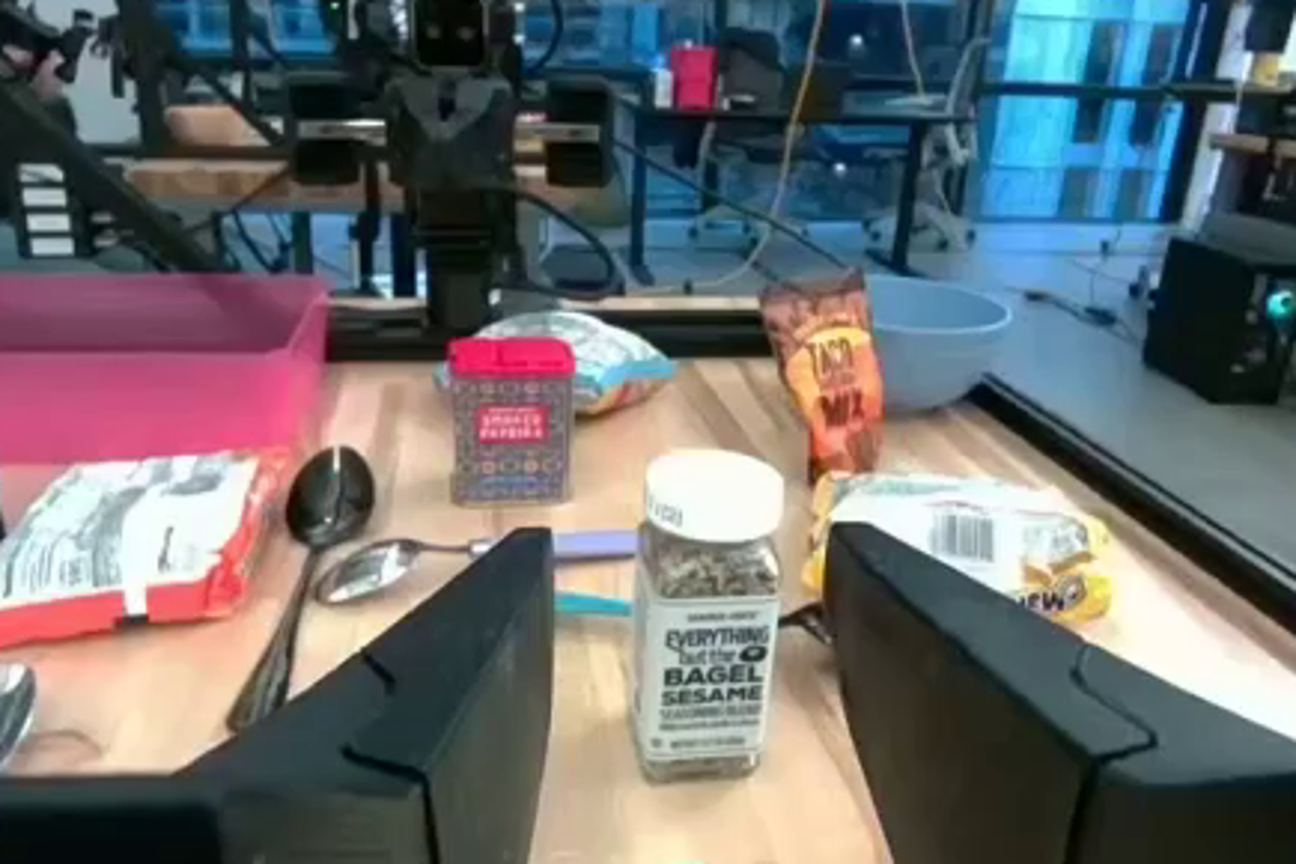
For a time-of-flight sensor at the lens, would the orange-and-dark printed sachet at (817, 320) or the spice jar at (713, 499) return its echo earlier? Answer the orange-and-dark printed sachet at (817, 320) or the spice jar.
the spice jar

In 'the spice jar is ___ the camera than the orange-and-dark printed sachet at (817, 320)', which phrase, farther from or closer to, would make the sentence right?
closer to

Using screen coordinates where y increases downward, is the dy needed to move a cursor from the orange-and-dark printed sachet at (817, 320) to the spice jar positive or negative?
positive

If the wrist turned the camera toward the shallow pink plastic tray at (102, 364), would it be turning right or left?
left

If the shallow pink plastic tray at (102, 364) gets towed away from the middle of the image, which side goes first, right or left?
left

